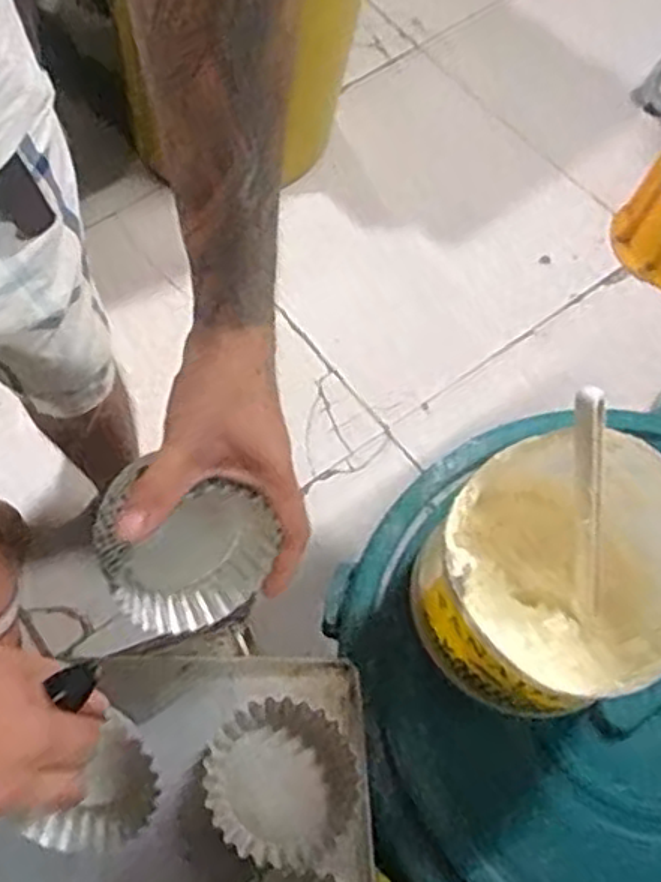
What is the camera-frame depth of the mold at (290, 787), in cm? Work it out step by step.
Opposite edges: (282, 697), (282, 872)
Physical size across the view ≈ 11.4 cm
Size in the image = 872 − 697 = 175 px
Focal length ≈ 840 px
Distance from the camera = focal length × physical size ÷ size in the image = 840 × 11.4 ÷ 175 = 54.7 cm
